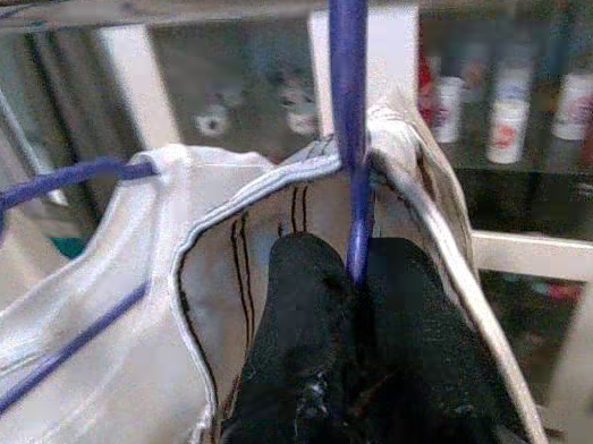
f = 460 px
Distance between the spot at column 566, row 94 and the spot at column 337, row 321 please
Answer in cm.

65.7 cm

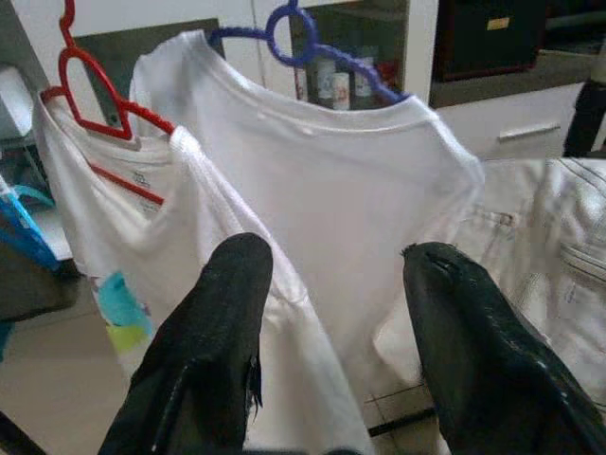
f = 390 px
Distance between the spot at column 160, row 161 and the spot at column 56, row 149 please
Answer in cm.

11.9 cm

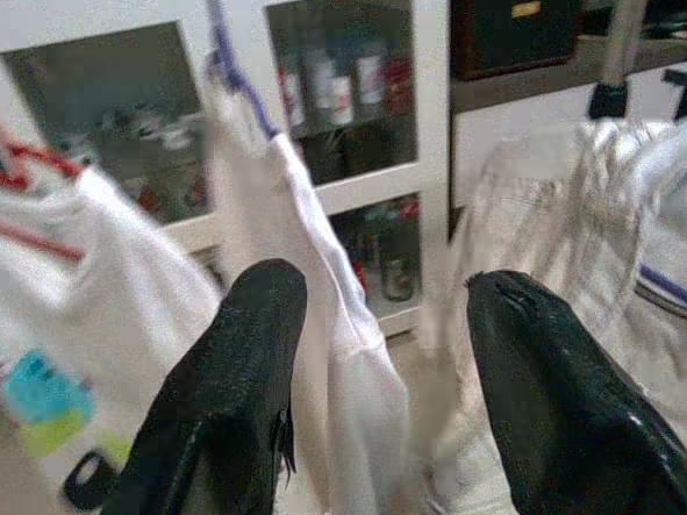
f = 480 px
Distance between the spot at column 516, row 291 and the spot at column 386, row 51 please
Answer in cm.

87.2 cm

